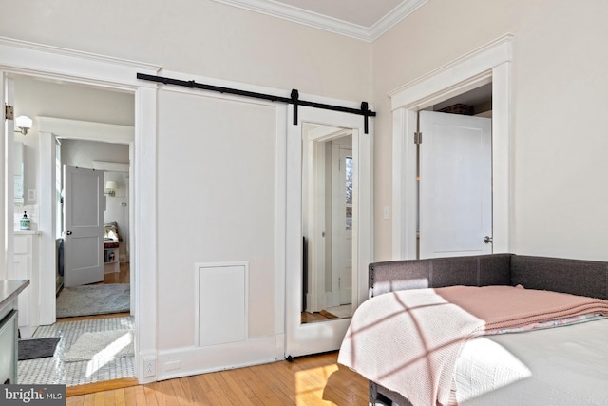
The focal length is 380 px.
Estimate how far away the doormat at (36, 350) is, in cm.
328.5
